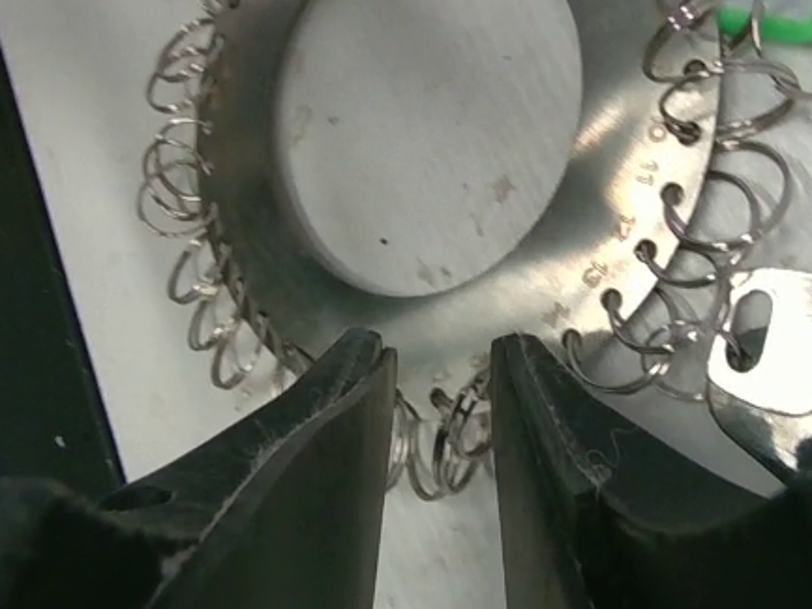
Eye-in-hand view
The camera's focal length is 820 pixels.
Operator: To shove the green tag near x=811, y=8 toward the middle of the image, which side of it do you press on, right or left?
Robot: Right
Operator: To keep clear of the green tag near x=811, y=8, should the operator jog the gripper to the right or left, as seen in the camera image?
Robot: Left
